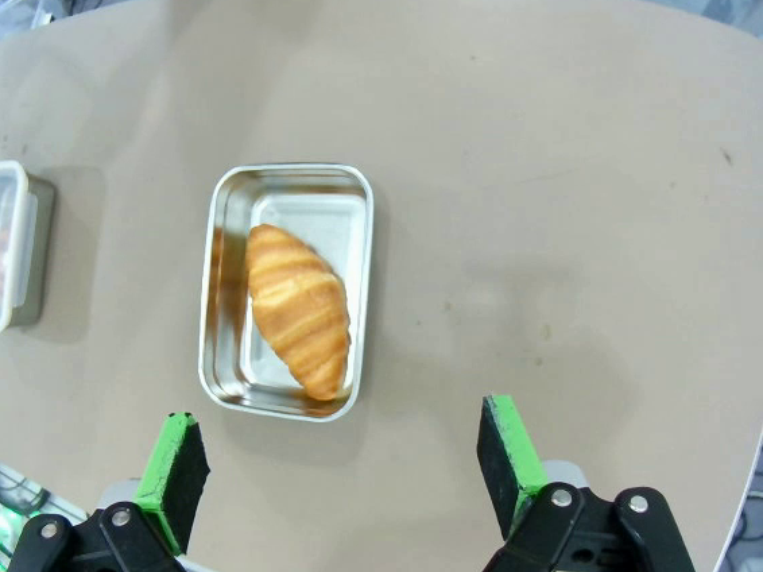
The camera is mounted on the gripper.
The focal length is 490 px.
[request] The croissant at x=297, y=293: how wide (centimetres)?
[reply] 7 centimetres
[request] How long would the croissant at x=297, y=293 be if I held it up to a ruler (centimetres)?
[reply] 12 centimetres
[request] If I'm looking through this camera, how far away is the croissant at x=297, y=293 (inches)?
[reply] 14 inches
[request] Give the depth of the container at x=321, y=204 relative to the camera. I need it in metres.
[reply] 0.39 metres
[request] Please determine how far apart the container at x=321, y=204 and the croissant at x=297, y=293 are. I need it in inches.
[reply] 3 inches
